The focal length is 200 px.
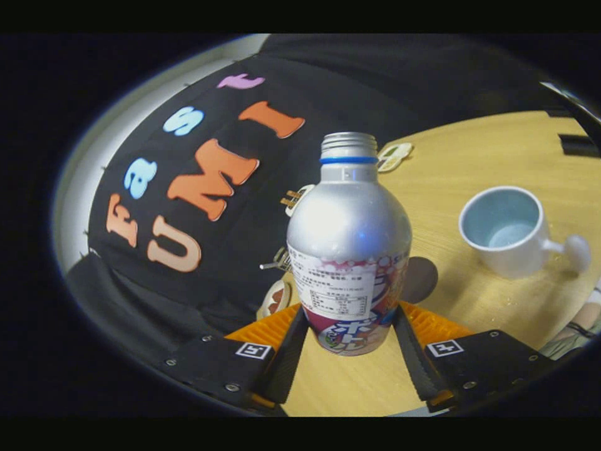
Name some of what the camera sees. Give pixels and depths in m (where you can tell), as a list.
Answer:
- white cup (504, 233): 0.124 m
- black cloth wall (220, 263)
- wooden table (501, 156)
- dark round coaster (423, 279): 0.212 m
- silver metal bottle (347, 232): 0.079 m

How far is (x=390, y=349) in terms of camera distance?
0.19 m

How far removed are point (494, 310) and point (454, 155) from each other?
312mm

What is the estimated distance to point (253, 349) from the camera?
7.4cm

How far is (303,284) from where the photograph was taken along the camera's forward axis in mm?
101

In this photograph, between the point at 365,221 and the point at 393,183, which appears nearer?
the point at 365,221

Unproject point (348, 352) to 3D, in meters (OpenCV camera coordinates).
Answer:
(0.028, 0.101, 0.113)

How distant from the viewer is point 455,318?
0.471ft

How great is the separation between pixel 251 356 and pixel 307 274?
0.171ft

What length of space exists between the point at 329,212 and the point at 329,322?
2.76 inches

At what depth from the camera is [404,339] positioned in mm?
85

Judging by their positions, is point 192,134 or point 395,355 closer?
point 395,355

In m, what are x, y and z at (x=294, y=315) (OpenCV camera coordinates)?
(-0.006, 0.066, 0.121)

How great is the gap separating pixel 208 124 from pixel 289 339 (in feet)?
2.41

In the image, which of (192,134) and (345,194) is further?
(192,134)

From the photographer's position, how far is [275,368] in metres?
0.07

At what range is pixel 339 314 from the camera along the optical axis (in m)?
0.10

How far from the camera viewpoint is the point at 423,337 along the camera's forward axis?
0.07 metres
